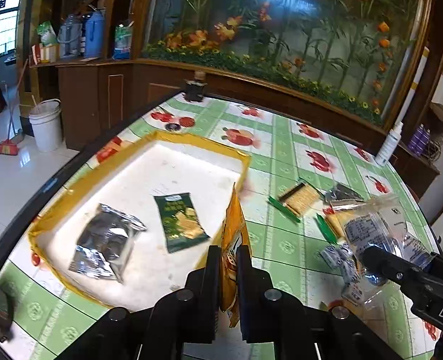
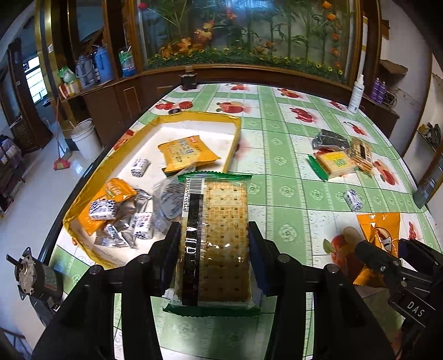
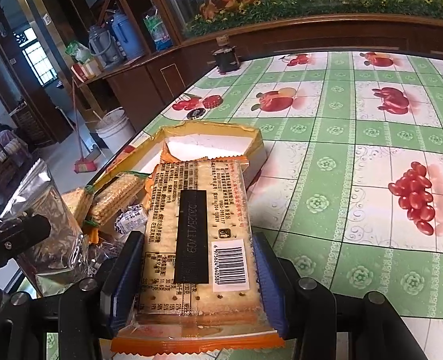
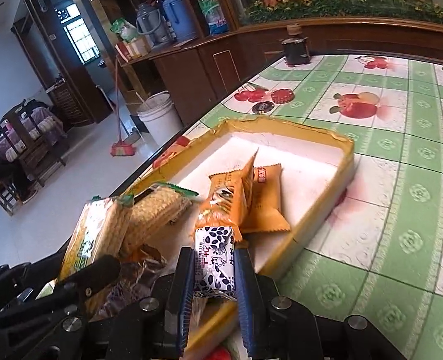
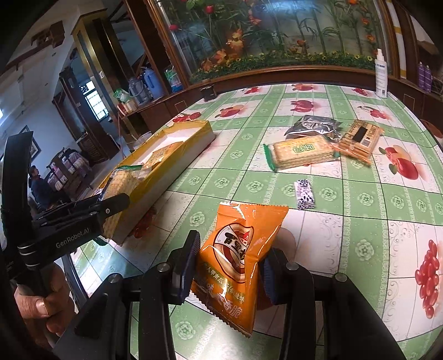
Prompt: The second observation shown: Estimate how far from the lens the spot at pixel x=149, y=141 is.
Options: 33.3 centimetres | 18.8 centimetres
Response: 33.3 centimetres

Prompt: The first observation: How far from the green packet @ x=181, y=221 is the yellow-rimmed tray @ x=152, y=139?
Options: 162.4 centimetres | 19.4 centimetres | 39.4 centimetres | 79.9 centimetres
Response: 19.4 centimetres

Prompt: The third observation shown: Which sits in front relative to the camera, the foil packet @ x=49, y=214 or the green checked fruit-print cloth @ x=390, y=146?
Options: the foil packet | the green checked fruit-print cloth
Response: the foil packet

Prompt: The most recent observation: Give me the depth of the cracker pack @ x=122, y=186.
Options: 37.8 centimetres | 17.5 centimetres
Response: 17.5 centimetres

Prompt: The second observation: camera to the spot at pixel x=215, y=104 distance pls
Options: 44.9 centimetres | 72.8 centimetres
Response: 44.9 centimetres

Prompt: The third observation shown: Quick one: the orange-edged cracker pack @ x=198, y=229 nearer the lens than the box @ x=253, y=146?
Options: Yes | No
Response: Yes

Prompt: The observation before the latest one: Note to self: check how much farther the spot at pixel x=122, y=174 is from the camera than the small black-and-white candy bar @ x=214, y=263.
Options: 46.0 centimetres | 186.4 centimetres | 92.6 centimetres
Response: 186.4 centimetres

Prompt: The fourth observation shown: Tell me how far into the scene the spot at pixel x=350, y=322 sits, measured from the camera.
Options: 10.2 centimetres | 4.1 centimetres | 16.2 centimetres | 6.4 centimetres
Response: 6.4 centimetres

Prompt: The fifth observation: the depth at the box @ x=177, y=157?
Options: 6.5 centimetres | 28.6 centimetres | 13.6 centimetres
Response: 28.6 centimetres

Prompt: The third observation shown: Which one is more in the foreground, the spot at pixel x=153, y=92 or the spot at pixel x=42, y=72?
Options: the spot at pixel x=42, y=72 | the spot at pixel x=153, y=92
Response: the spot at pixel x=153, y=92

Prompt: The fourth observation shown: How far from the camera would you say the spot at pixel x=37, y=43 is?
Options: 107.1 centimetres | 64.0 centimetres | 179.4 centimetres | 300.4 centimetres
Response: 300.4 centimetres

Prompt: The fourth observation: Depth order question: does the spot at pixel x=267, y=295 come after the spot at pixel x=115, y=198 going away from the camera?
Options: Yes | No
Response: No

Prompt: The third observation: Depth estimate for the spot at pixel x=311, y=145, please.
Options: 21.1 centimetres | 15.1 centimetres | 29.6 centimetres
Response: 29.6 centimetres

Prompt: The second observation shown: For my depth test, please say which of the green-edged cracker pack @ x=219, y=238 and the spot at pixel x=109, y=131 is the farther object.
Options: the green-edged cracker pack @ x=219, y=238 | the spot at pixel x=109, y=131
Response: the spot at pixel x=109, y=131

